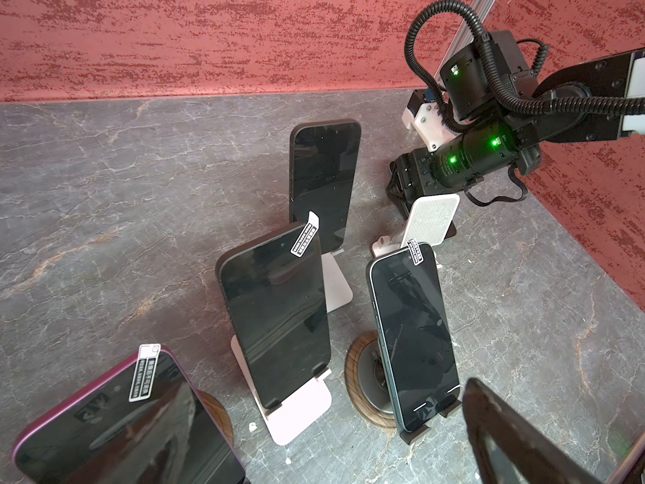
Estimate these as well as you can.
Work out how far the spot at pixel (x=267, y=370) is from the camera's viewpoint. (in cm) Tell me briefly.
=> The spot at pixel (x=267, y=370) lies at roughly 21.1cm from the camera.
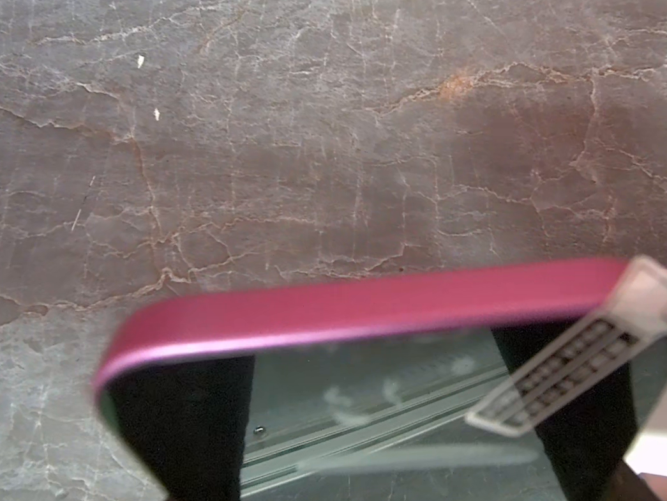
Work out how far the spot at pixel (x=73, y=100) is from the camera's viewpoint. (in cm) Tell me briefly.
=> The spot at pixel (x=73, y=100) lies at roughly 23.2cm from the camera.
